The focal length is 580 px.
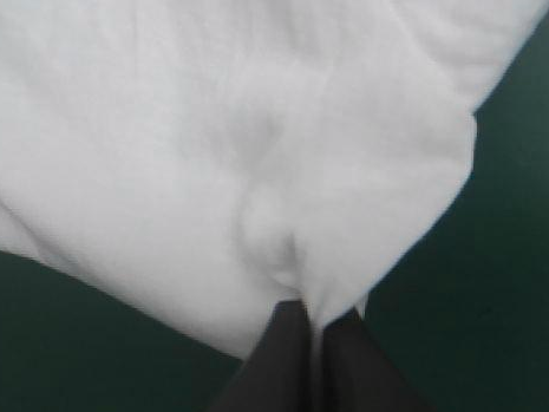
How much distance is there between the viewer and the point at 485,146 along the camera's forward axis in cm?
13.6

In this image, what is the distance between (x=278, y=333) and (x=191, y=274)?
4.9 centimetres

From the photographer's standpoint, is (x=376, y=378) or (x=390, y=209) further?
(x=390, y=209)

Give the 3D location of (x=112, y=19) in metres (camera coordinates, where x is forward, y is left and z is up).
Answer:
(0.150, 0.041, 0.047)

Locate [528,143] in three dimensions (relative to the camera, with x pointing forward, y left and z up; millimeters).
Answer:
(133, -59, 15)

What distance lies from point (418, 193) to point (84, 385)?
0.398ft

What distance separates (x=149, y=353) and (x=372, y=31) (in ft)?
0.367

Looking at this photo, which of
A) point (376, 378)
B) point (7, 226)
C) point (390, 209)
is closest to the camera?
point (376, 378)

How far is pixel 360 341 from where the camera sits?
0.098 metres

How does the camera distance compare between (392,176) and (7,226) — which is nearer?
(392,176)

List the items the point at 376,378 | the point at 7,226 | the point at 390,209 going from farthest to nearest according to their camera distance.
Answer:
1. the point at 7,226
2. the point at 390,209
3. the point at 376,378

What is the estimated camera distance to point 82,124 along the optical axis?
153mm

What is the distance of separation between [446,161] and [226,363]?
3.38 inches

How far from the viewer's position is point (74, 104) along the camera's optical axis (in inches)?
6.01

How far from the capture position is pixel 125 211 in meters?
0.150

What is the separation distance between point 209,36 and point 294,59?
0.076 feet

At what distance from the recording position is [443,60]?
12.7cm

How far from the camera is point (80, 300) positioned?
0.590ft

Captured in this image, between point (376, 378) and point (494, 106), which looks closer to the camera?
point (376, 378)

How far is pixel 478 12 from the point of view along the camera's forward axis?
0.124 m

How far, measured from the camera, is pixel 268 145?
0.139 m

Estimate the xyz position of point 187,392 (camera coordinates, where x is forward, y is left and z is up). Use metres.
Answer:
(0.175, 0.026, -0.055)

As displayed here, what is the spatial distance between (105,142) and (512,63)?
10.1 cm
